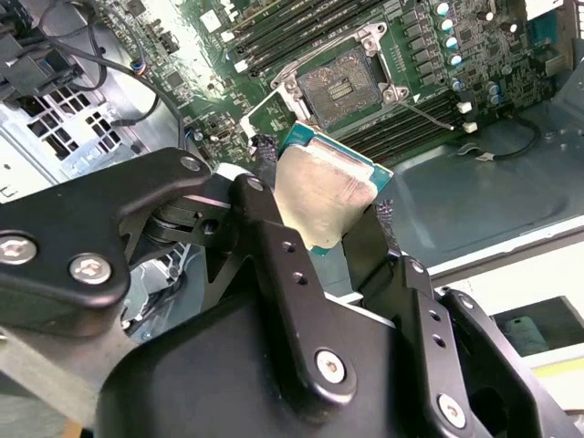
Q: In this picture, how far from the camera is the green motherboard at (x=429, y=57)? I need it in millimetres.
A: The depth is 289 mm.
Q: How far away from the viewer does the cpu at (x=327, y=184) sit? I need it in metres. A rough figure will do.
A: Its depth is about 0.14 m.
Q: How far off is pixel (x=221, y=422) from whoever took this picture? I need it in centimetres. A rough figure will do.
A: Depth: 5 cm.
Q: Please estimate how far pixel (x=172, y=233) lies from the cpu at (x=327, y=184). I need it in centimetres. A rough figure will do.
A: Estimated: 7 cm.
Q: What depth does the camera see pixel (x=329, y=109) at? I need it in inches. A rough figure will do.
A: Pixel (x=329, y=109) sits about 12 in away.
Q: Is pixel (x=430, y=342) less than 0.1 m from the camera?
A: yes
